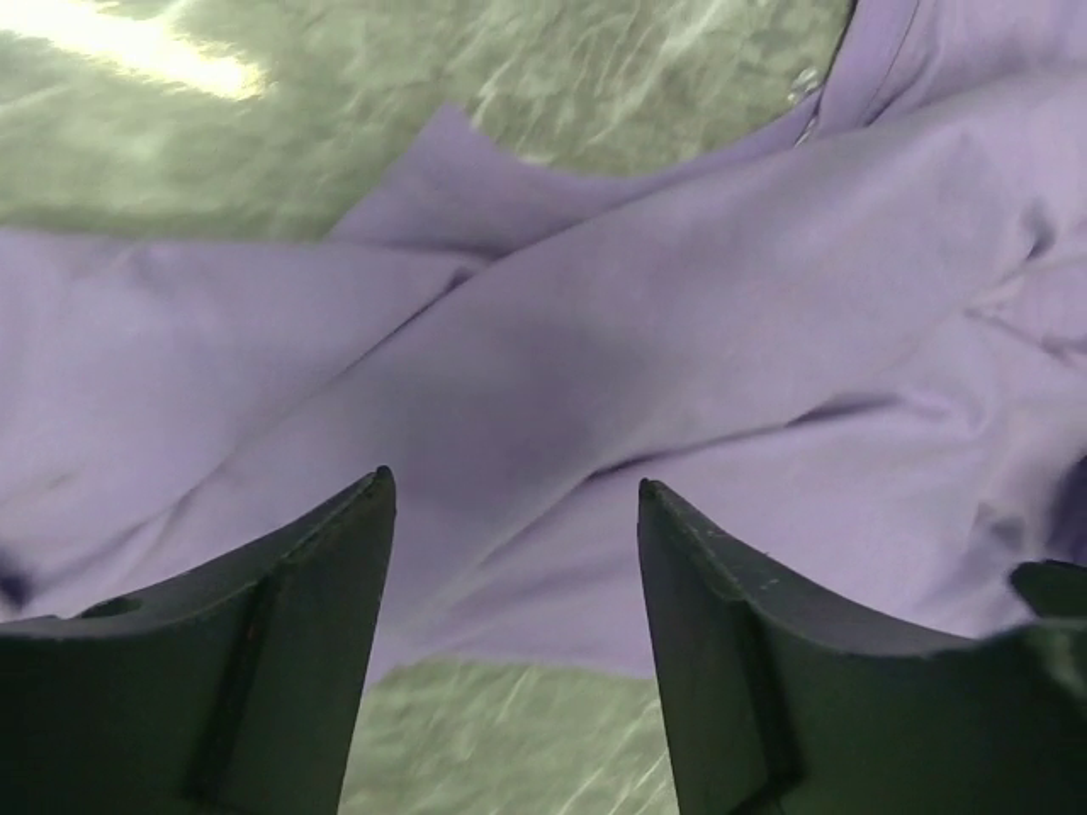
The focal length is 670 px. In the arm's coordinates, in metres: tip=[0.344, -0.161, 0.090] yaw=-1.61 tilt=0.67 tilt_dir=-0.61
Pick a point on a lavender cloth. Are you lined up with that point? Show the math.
Lavender cloth: at (824, 335)
Going straight down, the gripper lands at: (439, 405)
Error right in the image ≈ 0.121 m
Error up in the image ≈ 0.020 m
Image right, in the arm's axes = (cos(yaw), sin(yaw)) = (cos(-1.61), sin(-1.61)) = (-0.039, -0.999)
Image up, in the arm's axes = (-sin(yaw), cos(yaw)) = (0.999, -0.039)
Move = error right × image right + error up × image up = 0.121 × (-0.039, -0.999) + 0.020 × (0.999, -0.039) = (0.015, -0.122) m
Target = tip + move = (0.344, -0.161) + (0.015, -0.122) = (0.359, -0.283) m
Distance to move = √(0.015² + (-0.122)²) = 0.123 m
Lined up (within 0.02 m)? 0.123 ≥ 0.02, so no
